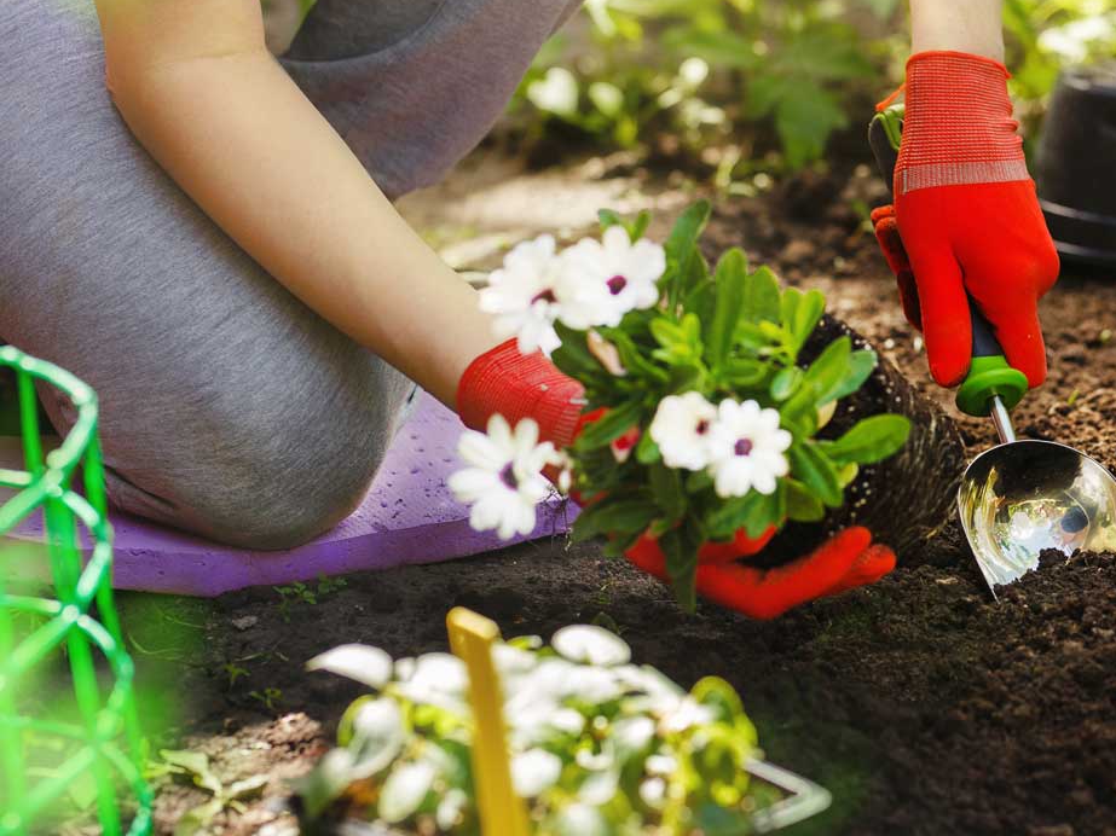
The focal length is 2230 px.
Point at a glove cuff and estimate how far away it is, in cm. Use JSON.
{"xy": [958, 123], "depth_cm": 127.9}
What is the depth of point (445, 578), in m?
1.29
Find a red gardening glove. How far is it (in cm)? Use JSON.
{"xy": [965, 216], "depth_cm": 127.4}
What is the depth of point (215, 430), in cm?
125.1
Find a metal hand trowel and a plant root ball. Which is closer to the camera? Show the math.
Metal hand trowel: at (1024, 470), depth ≈ 128.6 cm
Plant root ball: at (891, 481), depth ≈ 114.5 cm
Depths: 114.5 < 128.6
Closer: plant root ball
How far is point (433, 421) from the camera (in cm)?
143.1
